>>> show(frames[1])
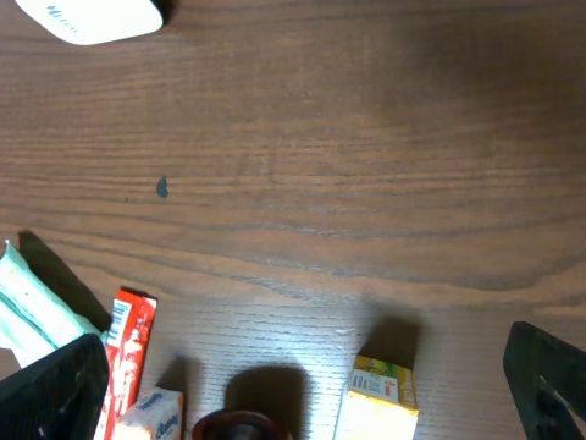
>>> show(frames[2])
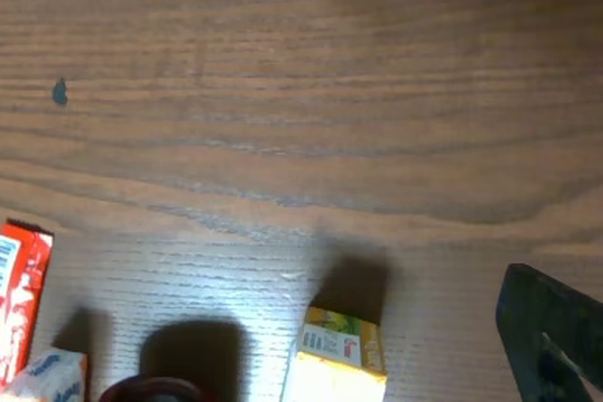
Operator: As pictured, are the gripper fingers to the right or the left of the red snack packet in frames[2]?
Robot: right
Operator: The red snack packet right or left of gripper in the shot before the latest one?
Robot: left
